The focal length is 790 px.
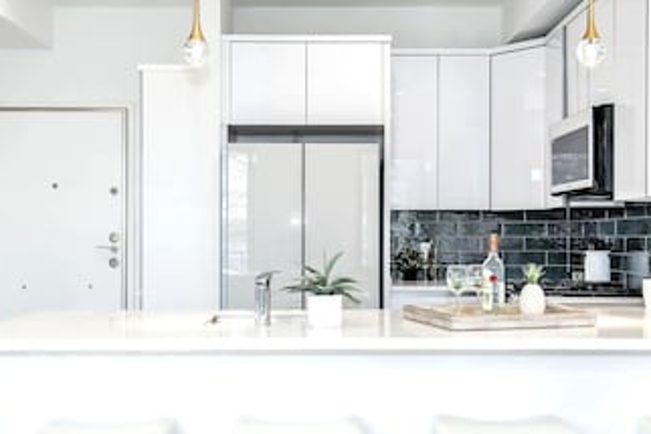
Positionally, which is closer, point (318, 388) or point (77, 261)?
point (318, 388)

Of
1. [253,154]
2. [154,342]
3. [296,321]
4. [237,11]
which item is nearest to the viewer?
[154,342]

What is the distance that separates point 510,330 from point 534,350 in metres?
0.14

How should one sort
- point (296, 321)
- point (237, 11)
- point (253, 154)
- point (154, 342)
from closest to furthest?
point (154, 342) → point (296, 321) → point (253, 154) → point (237, 11)

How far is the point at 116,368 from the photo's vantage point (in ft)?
8.40

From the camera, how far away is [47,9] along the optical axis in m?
5.14

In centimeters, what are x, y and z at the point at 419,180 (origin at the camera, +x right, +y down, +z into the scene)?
(58, -22, 488)

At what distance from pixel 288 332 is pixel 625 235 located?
102 inches

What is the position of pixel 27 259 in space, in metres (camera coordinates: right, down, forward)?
(-1.97, 0.28, 5.23)

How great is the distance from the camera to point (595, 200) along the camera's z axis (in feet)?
13.3

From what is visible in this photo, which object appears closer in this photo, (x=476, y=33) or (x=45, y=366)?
(x=45, y=366)

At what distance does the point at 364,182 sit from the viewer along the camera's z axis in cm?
439

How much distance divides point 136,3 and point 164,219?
1.52 meters

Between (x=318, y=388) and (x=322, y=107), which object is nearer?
(x=318, y=388)

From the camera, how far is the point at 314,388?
257 centimetres

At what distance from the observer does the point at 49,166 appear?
5.28m

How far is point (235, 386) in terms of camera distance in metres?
2.57

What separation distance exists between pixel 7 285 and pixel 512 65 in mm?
3536

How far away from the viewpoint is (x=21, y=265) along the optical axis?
5228mm

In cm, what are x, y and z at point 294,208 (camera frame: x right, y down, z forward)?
(-17, -4, 437)

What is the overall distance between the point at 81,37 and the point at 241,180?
1.76 metres

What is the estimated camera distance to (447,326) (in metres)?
2.47

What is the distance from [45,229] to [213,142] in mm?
1475
